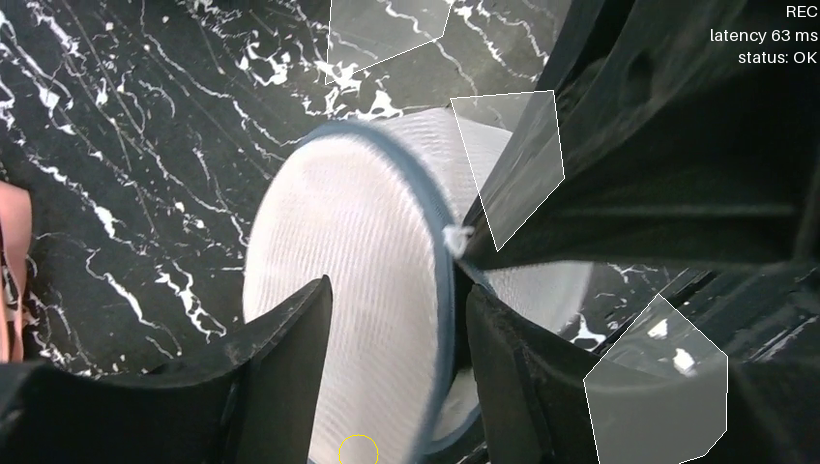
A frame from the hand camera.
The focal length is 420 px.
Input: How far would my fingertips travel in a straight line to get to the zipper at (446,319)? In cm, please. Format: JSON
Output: {"value_cm": 2.5}
